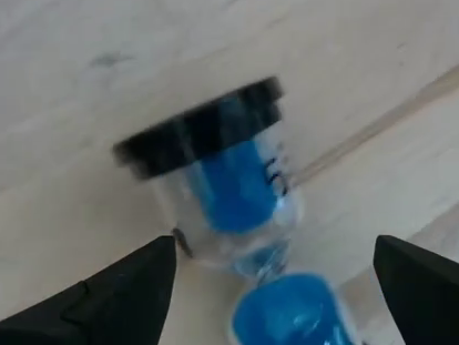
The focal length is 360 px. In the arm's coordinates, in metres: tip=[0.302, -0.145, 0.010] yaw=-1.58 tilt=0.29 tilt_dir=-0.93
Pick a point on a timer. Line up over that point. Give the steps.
Timer: at (237, 225)
Where the gripper would land: (265, 239)
Gap right in the picture ≈ -0.010 m
Gap up in the picture ≈ 0.007 m
Picture right, in the arm's axes = (cos(yaw), sin(yaw)) = (cos(-1.58), sin(-1.58)) = (-0.009, -1.000)
Picture up, in the arm's axes = (-sin(yaw), cos(yaw)) = (1.000, -0.009)
Move = gap right * picture right + gap up * picture up = -0.010 * (-0.009, -1.000) + 0.007 * (1.000, -0.009) = (0.007, 0.010) m
New position = tip + move = (0.302, -0.145) + (0.007, 0.010) = (0.309, -0.135) m
Distance to move = sqrt(0.007^2 + 0.010^2) = 0.012 m
Lined up before moving (within 0.02 m)? 0.012 < 0.02, so yes
